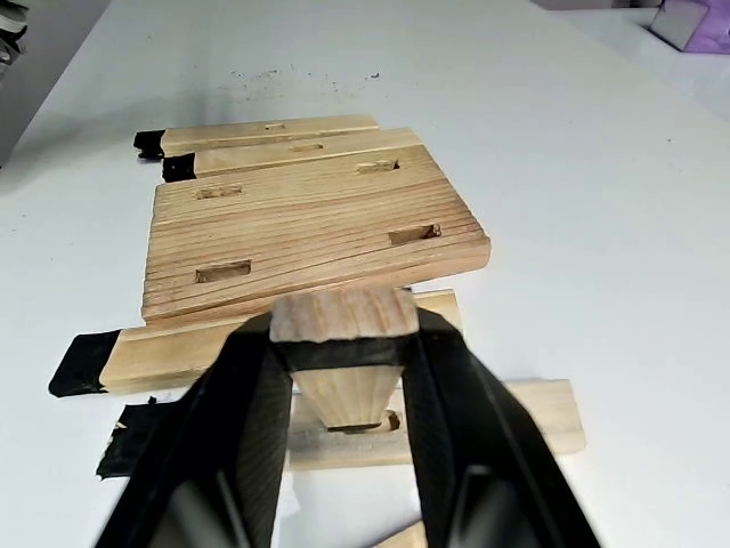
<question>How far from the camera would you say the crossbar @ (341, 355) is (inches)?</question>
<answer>3.1 in</answer>
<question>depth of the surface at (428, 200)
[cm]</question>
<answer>26.7 cm</answer>
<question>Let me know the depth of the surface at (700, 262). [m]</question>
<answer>0.254 m</answer>
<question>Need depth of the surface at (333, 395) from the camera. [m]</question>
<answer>0.100 m</answer>
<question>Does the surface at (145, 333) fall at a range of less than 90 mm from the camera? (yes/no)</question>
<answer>no</answer>
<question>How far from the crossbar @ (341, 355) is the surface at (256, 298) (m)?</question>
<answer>0.148 m</answer>
